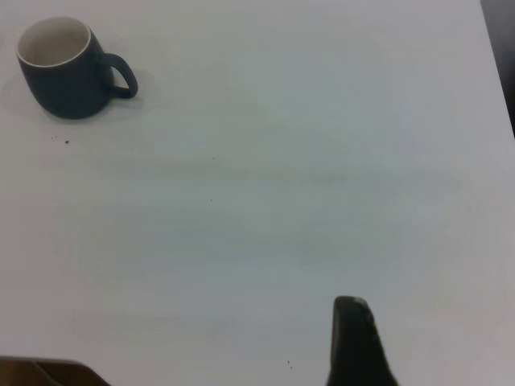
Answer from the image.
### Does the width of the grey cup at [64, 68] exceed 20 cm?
No.

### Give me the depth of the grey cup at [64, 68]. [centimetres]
Maybe 52.0 cm.

